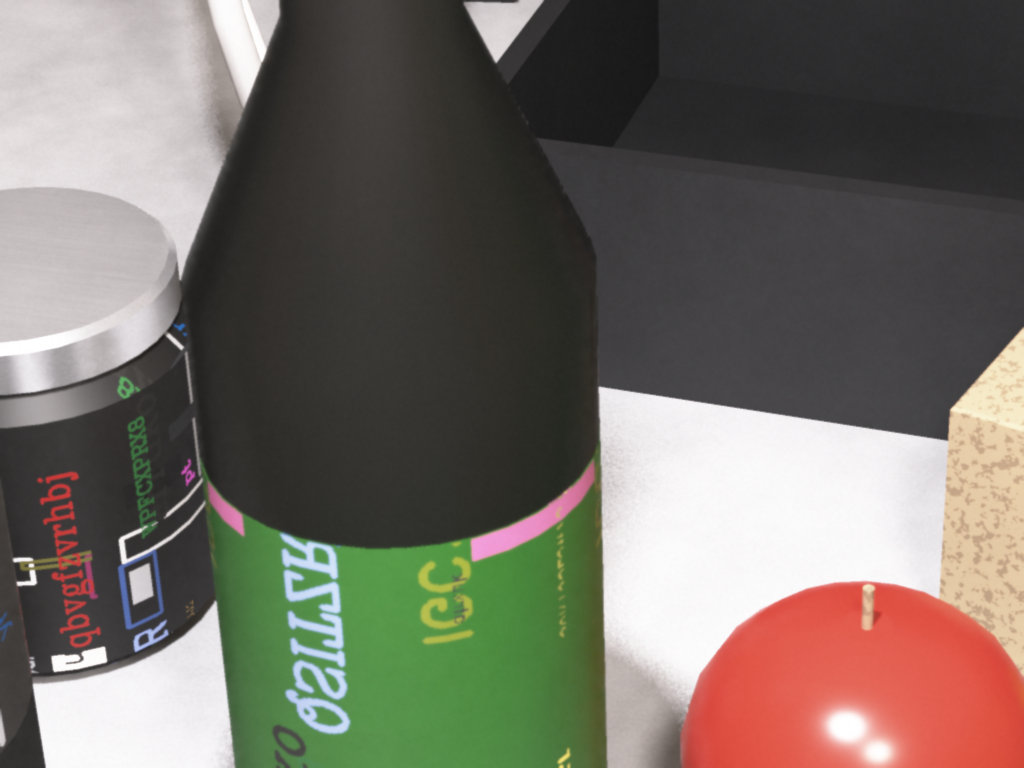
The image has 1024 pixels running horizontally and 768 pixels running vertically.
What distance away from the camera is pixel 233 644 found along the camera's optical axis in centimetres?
54.1

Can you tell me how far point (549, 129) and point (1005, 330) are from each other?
17.1cm

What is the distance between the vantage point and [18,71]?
3.319 ft

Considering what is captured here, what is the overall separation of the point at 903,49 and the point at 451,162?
493 mm

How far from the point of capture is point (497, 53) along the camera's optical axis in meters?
1.011

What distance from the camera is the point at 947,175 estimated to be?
918mm

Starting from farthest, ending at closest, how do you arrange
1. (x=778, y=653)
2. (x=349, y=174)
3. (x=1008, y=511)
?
1. (x=1008, y=511)
2. (x=778, y=653)
3. (x=349, y=174)

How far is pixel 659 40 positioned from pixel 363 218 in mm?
511

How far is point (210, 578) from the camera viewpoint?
733 mm

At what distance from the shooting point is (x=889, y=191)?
0.762 m

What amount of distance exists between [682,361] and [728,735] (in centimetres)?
22.3

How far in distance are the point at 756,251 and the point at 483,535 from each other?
0.291 meters

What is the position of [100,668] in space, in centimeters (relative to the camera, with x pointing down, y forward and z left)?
(7.2, 72.1, 10.5)

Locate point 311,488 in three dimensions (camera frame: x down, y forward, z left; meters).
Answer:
(0.019, 0.501, 0.035)

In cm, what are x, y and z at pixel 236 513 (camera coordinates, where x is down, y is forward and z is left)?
(2.4, 51.7, 5.0)

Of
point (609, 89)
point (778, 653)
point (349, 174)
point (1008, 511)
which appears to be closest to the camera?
point (349, 174)

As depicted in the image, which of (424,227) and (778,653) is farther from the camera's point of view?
(778,653)

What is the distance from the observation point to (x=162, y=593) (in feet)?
2.343

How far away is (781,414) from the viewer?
0.808 metres

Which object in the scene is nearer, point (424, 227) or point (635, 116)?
point (424, 227)

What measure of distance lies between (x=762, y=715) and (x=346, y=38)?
0.194 metres

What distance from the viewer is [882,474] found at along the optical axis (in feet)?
2.564
